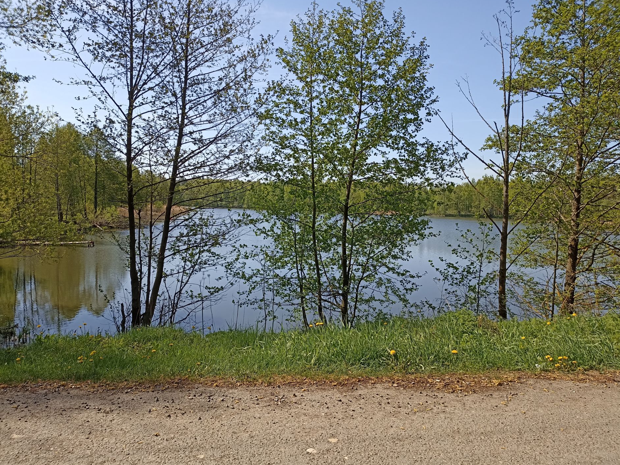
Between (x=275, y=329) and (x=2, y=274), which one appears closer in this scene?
(x=275, y=329)

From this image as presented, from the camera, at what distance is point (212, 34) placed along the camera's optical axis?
29.4 ft

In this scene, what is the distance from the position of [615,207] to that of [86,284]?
61.2ft

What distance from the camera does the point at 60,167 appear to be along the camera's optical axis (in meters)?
32.3

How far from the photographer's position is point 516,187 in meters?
9.82

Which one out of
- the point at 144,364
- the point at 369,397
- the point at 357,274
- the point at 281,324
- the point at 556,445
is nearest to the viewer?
the point at 556,445

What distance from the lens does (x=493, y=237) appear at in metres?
9.15

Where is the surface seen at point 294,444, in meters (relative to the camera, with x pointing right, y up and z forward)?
(-0.12, -1.64, 3.15)

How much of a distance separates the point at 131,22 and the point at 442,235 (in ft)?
97.9

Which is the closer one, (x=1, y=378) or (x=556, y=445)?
(x=556, y=445)

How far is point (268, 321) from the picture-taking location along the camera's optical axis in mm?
11565

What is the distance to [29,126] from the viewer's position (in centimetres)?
1455

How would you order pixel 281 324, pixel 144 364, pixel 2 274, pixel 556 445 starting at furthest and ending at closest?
pixel 2 274, pixel 281 324, pixel 144 364, pixel 556 445

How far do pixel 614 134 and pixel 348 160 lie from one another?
5.66 meters

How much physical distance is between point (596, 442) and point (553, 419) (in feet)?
1.28

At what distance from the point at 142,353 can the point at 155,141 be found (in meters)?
4.98

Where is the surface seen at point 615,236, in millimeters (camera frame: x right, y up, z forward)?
(6610, -96, 8804)

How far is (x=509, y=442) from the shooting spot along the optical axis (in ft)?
10.3

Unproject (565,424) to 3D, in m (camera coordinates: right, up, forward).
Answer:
(2.14, -1.62, 3.41)

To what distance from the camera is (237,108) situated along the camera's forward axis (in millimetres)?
9193

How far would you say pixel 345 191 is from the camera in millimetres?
9228

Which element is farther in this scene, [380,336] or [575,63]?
[575,63]

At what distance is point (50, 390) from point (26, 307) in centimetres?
1242
